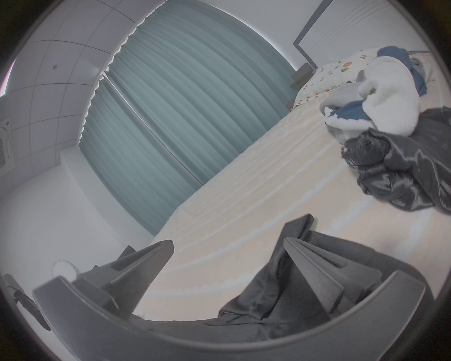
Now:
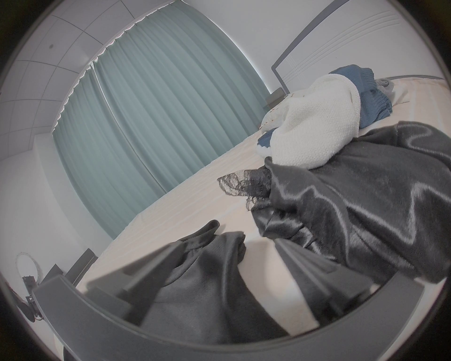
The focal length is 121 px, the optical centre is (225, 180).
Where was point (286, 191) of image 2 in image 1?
[405, 154]
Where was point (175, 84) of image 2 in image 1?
[196, 76]
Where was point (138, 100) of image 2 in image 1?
[162, 98]
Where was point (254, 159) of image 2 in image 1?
[313, 136]
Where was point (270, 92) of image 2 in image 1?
[296, 69]
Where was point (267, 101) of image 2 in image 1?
[293, 79]
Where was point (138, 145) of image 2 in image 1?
[170, 142]
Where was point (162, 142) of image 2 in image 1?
[193, 135]
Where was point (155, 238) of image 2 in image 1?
[222, 228]
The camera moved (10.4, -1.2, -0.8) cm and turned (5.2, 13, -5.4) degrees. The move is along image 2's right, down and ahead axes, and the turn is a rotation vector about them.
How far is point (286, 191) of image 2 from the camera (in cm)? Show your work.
Same point in image 1: (405, 154)
Lens distortion: too large to triangulate
Estimated depth ≈ 8.1 cm
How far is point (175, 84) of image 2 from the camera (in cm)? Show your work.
Same point in image 1: (196, 76)
Lens distortion: too large to triangulate
Estimated depth ≈ 106.4 cm
